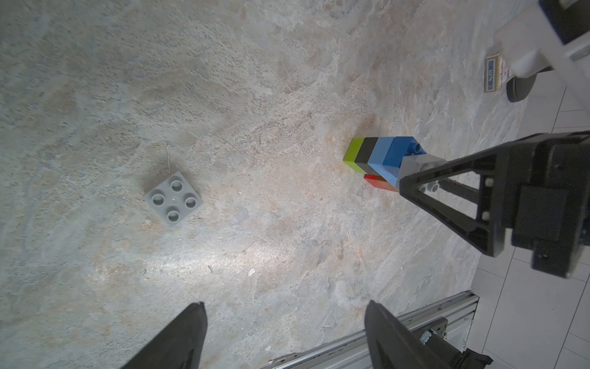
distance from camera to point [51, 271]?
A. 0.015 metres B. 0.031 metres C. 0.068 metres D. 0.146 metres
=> D.
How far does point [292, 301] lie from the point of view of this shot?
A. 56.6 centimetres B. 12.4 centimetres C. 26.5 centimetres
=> C.
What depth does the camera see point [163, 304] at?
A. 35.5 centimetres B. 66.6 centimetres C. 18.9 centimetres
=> C.
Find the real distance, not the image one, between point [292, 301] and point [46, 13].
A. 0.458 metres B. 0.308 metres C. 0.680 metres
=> B.
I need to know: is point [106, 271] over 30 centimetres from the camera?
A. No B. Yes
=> A.
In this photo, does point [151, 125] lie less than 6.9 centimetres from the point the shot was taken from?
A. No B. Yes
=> A.
